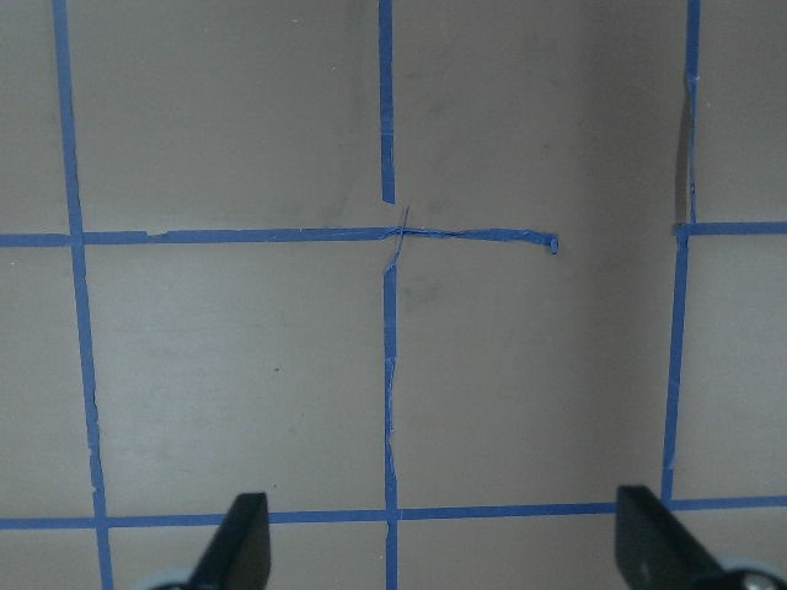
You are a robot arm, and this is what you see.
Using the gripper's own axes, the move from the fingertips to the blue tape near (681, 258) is 217 millimetres right, 57 millimetres up and 312 millimetres forward.
